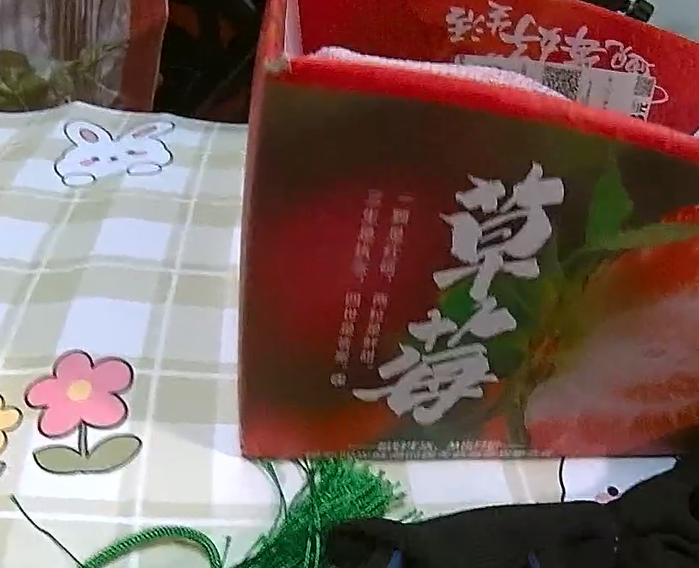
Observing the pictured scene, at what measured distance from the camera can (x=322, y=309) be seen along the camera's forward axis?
0.539ft

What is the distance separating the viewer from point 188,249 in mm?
290

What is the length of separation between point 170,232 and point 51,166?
4.26 inches

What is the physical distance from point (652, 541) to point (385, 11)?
29.1cm

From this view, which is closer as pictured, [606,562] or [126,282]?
[606,562]

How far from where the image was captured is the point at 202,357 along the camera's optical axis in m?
0.237

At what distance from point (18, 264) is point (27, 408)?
0.091 m

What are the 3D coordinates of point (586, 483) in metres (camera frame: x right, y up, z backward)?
(0.086, -0.072, -0.212)

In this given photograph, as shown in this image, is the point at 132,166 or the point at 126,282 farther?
the point at 132,166

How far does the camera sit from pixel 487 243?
155 millimetres

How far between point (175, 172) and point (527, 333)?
0.794 feet

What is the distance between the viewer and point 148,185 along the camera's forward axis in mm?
332

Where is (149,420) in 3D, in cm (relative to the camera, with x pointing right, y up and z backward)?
(-7.0, -4.4, -20.8)

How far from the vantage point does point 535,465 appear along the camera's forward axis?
0.215 m

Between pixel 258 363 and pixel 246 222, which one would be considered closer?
pixel 246 222

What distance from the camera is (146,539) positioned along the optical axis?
17.2 centimetres

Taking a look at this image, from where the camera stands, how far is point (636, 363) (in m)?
0.186

